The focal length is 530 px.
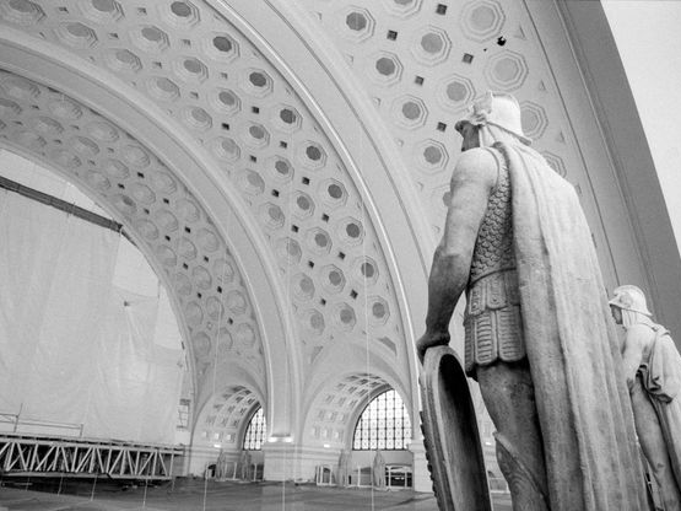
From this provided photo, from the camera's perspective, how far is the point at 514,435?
5.93 feet

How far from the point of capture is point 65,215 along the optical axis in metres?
15.3

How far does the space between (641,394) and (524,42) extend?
5293mm

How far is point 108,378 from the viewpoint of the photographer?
15.4 m

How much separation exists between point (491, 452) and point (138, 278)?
1246 cm

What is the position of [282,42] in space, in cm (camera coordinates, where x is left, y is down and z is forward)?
(96, -355, 883)

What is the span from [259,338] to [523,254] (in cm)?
1174

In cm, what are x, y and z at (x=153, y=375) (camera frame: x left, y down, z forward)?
(578, 371, 1644)

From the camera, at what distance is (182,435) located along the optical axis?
18235 mm

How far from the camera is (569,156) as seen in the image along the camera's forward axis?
704 centimetres

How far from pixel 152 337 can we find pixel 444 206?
1149 cm

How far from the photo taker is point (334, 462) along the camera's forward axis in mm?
13485

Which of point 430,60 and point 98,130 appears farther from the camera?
point 98,130

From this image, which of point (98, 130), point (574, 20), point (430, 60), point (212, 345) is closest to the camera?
point (574, 20)

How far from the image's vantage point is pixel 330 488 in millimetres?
11829

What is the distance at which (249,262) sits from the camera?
40.2 ft

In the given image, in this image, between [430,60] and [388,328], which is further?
[388,328]

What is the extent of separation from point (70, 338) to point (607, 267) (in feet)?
44.9

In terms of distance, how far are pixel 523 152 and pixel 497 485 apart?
372 inches

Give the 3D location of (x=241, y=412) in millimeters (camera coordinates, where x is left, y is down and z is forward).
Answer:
(3189, 5022, 17019)

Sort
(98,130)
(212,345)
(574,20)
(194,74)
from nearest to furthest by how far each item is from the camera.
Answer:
1. (574,20)
2. (194,74)
3. (98,130)
4. (212,345)

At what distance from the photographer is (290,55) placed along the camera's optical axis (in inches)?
352

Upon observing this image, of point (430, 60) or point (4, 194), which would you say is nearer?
point (430, 60)
